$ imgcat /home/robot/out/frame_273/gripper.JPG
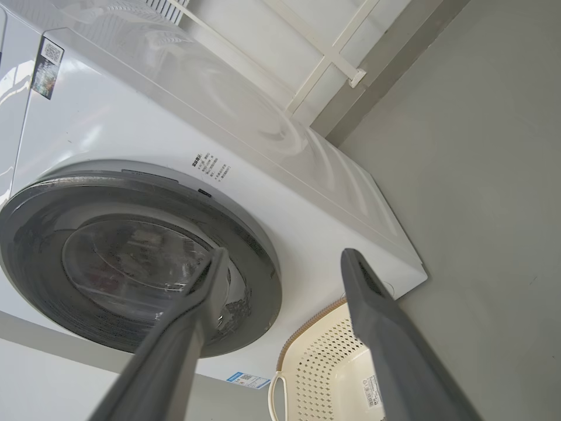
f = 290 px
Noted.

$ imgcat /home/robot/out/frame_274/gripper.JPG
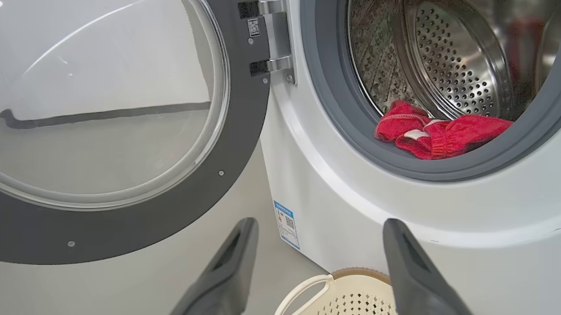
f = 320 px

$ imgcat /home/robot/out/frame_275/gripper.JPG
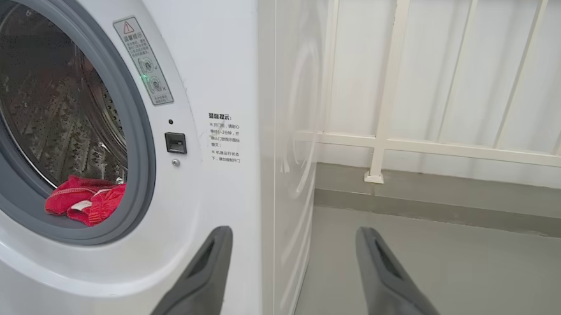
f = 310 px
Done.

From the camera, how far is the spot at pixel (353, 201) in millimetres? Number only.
1182

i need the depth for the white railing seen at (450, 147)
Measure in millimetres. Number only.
1173

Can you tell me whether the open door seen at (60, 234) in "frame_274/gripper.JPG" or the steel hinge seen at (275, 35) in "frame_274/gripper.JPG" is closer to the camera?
open door

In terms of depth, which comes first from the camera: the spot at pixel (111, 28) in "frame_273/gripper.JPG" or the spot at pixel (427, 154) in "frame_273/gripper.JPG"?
spot at pixel (111, 28) in "frame_273/gripper.JPG"

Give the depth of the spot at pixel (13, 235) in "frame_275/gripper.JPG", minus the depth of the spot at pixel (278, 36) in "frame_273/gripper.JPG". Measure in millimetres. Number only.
-781

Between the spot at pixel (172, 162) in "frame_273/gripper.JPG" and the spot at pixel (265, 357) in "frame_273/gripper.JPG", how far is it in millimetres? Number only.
555

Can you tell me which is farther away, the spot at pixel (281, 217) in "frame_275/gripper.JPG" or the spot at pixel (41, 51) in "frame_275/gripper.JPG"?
spot at pixel (41, 51) in "frame_275/gripper.JPG"

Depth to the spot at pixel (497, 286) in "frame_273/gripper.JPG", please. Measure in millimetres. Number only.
477

